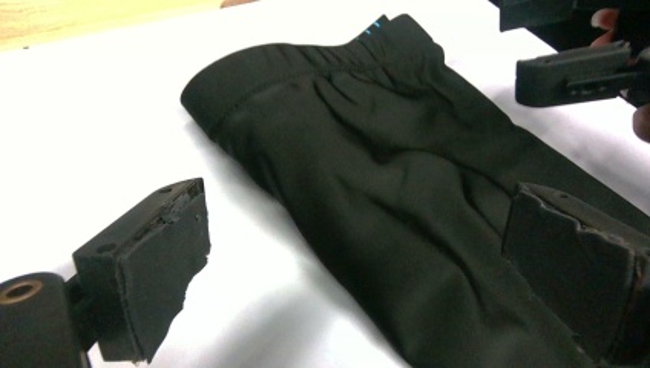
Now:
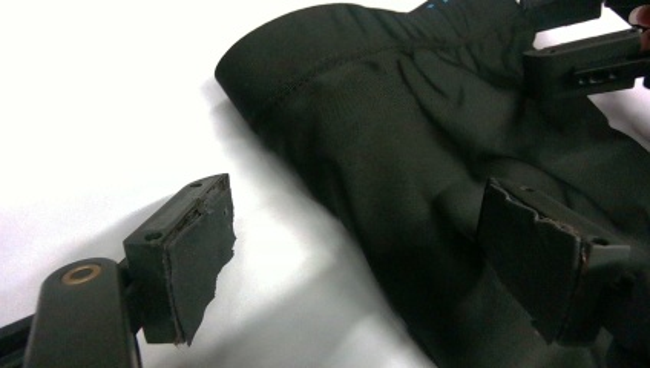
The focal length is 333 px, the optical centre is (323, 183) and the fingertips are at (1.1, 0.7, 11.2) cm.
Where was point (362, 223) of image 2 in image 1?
[293, 204]
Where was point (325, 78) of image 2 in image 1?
[258, 97]
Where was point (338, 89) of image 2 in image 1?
[267, 105]
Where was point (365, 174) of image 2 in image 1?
[293, 166]
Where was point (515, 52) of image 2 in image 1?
[428, 71]
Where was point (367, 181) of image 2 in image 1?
[295, 172]
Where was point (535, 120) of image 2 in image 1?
[447, 121]
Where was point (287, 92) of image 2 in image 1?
[231, 109]
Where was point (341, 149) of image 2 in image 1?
[272, 148]
